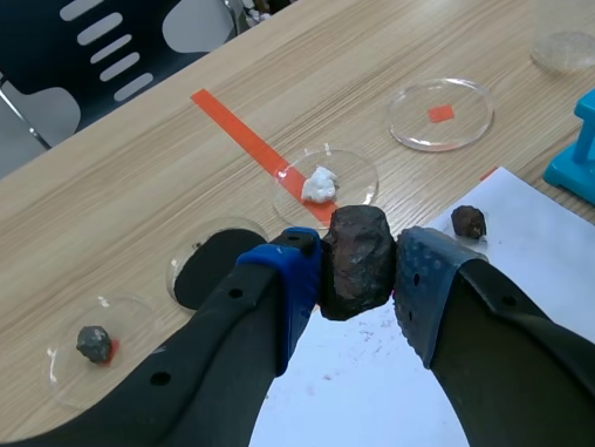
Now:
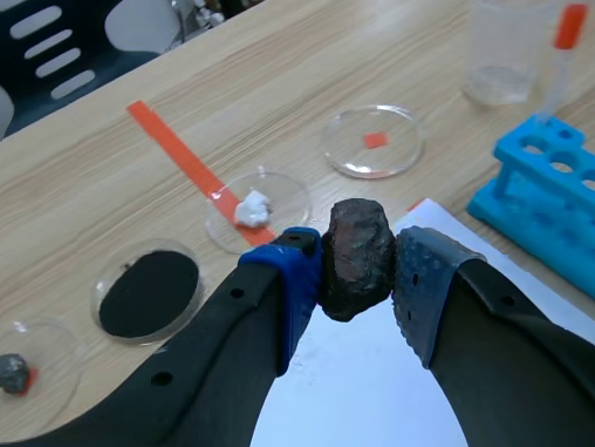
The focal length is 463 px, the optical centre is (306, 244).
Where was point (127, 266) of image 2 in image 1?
[198, 245]
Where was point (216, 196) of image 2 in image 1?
[282, 175]
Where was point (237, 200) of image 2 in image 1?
[303, 177]
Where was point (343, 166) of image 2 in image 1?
[409, 140]
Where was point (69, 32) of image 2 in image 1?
[129, 37]
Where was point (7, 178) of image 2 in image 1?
[83, 167]
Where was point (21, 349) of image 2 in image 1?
[104, 322]
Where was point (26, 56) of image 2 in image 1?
[91, 61]
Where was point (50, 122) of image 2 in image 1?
[120, 114]
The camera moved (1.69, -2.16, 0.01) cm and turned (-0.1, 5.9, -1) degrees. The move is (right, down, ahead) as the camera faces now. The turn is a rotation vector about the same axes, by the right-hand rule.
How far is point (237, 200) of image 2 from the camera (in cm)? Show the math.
Same point in image 1: (303, 177)
Lens distortion: small
Corrected for the turn = (303, 177) rotated by (0.1, -5.9, 1) degrees = (256, 175)
Disparity in y = 175 − 200 = -25 px
Pixels from centre = 175 − 244 = -69 px
Depth = (focal length × move down − pixels from centre × move ahead) / disparity = (463 × (-2.16) − (-69) × 0.01) / (-25) = (-1000.08 − (-0.69)) / (-25) = -999.39 / (-25) = 40.0 cm
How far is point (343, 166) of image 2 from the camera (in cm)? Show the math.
Same point in image 1: (409, 140)
Lens distortion: small
Corrected for the turn = (409, 140) rotated by (0.1, -5.9, 1) degrees = (362, 142)
Disparity in y = 142 − 166 = -24 px
Pixels from centre = 142 − 244 = -102 px
Depth = (focal length × move down − pixels from centre × move ahead) / disparity = (463 × (-2.16) − (-102) × 0.01) / (-24) = (-1000.08 − (-1.02)) / (-24) = -999.06 / (-24) = 41.6 cm
